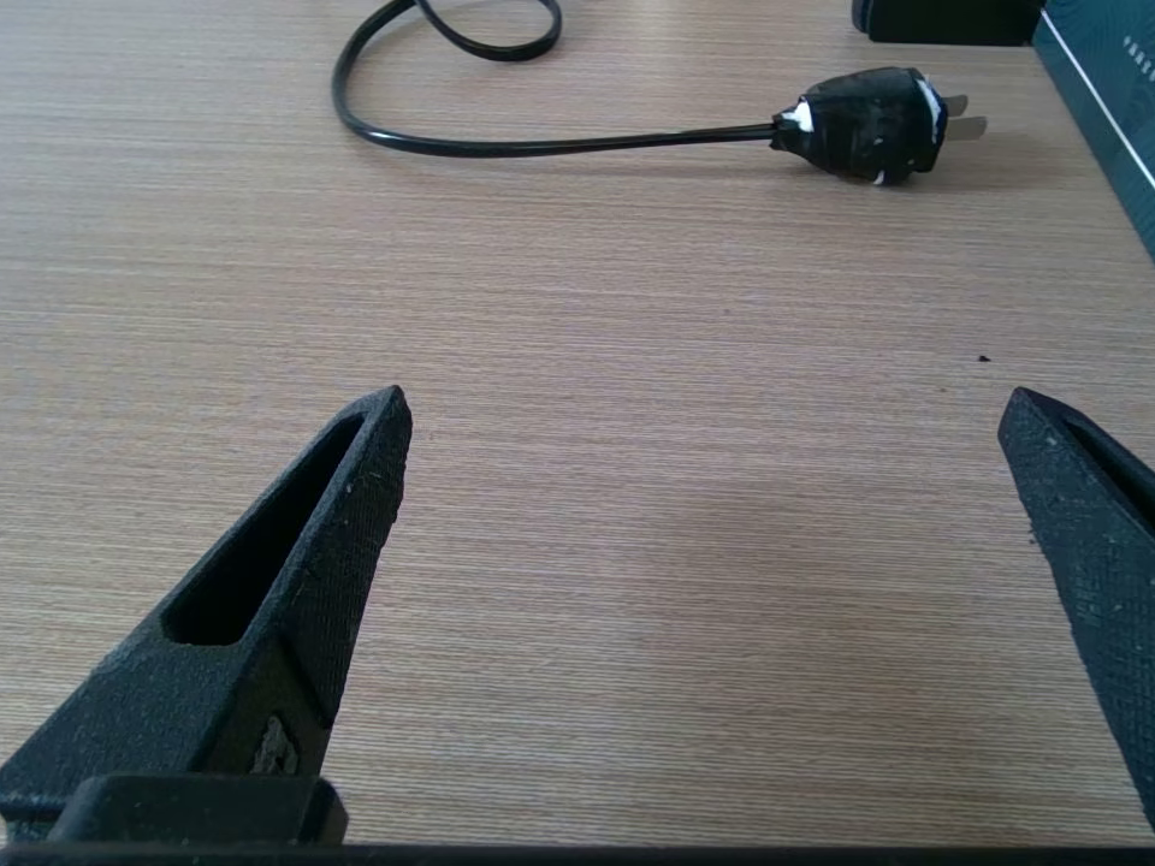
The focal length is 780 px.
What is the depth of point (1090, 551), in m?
0.097
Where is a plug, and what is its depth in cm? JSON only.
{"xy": [864, 124], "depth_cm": 21.5}
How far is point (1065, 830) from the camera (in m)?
0.121
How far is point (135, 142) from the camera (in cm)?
24.6
